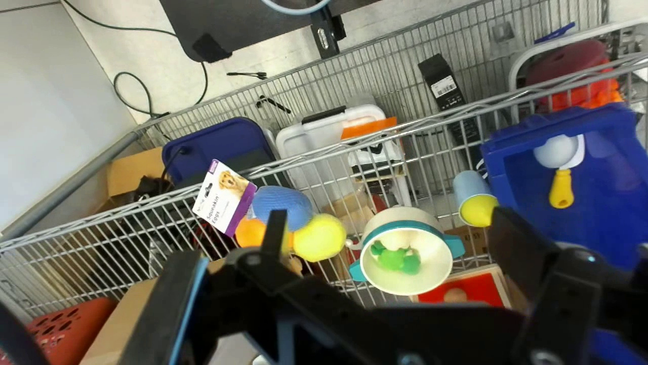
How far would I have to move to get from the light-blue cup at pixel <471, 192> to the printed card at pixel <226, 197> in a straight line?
33.1 cm.

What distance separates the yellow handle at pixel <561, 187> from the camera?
45.8 cm.

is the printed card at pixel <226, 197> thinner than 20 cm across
Yes.

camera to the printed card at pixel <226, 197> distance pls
53.8 cm.

